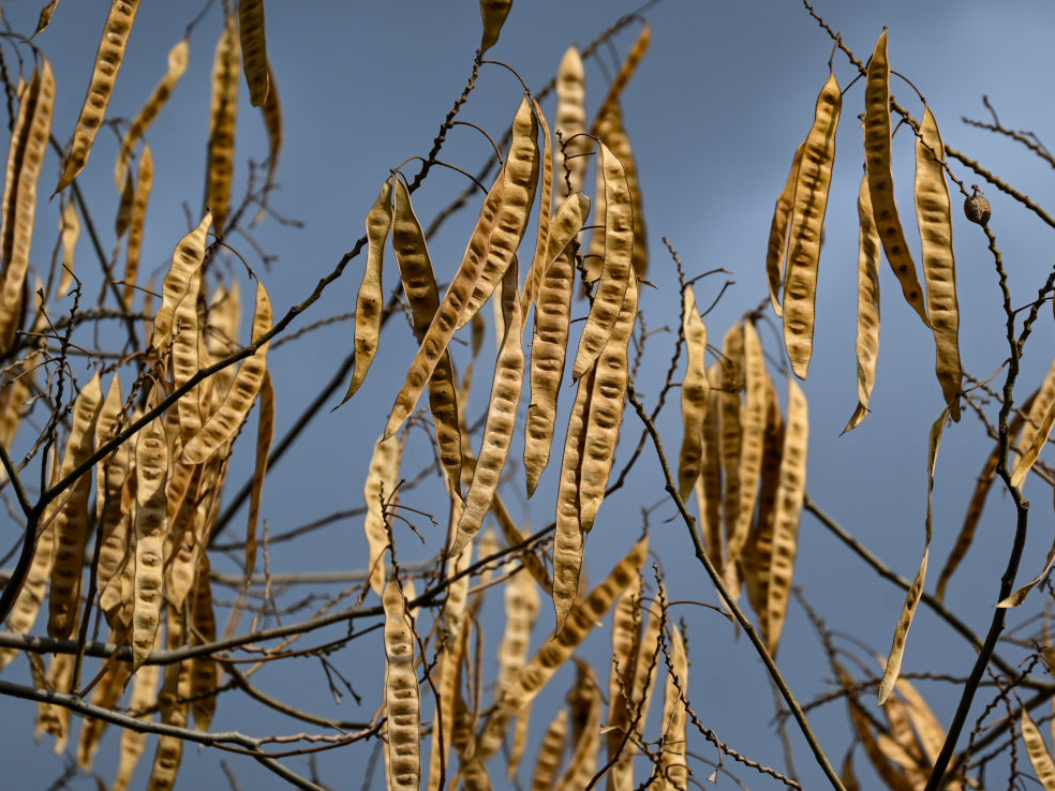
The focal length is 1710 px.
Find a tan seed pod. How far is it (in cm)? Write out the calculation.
Position in the image: (938, 257)
Endpoints: (925, 106), (955, 420)
Apparent size = √((955 − 925)² + (420 − 106)²) = 315 px
Physical size ≈ 18.7 cm
Distance = focal length × physical size / apparent size = 1710 × 18.7 / 315 = 101.5 cm
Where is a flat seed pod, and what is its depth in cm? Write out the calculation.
Position in the image: (422, 323)
Endpoints: (398, 179), (460, 488)
Apparent size = √((460 − 398)² + (488 − 179)²) = 315 px
Physical size ≈ 18.3 cm
Distance = focal length × physical size / apparent size = 1710 × 18.3 / 315 = 99.3 cm
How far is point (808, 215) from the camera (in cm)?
107.3
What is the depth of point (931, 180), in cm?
103.0
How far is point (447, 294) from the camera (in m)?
0.962
